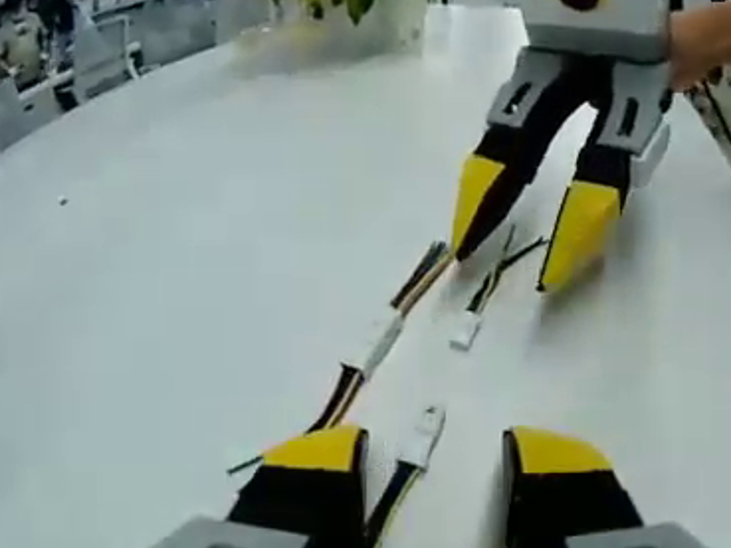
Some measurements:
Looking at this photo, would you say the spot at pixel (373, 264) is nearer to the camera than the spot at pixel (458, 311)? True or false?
false

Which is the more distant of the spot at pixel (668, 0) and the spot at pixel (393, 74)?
the spot at pixel (393, 74)

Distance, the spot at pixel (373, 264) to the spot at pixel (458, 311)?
2.2 inches

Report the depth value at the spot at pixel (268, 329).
7.6 inches

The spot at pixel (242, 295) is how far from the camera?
8.5 inches

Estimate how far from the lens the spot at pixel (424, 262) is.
8.5 inches

